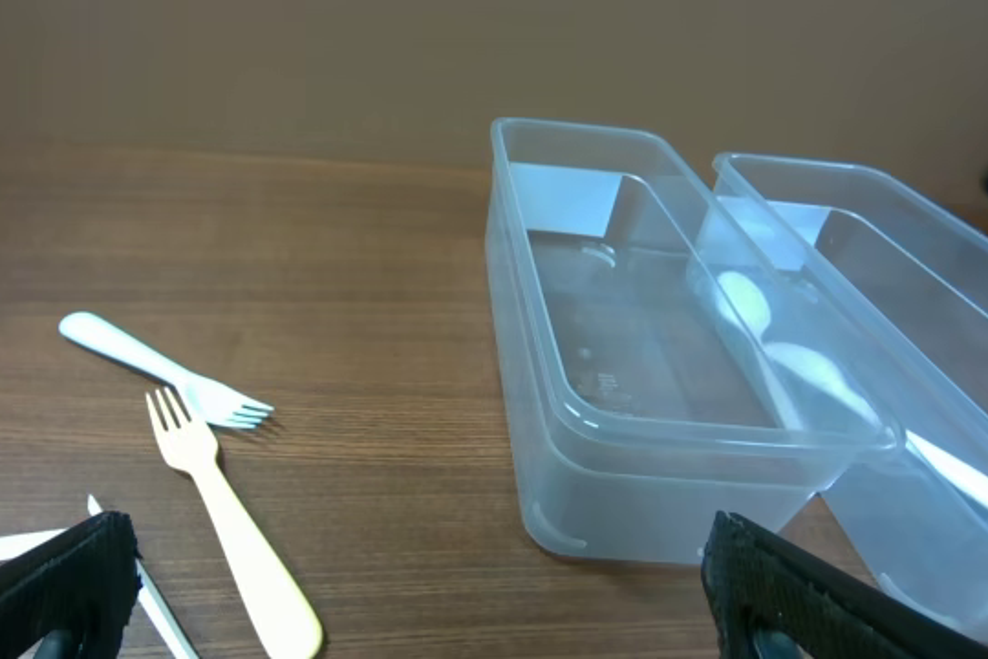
### Rotate this image 180 degrees: would the cream fork seen at (279,606) then appear lower than the white plastic fork seen at (229,410)?
no

### If a loop walks image rows from top to bottom, which of the white plastic fork seen at (229,410) or the cream fork seen at (279,606) does it hit first?
the white plastic fork

### Which vertical edge of the frame is not the closest one to the white plastic fork seen at (229,410), left or right?
right

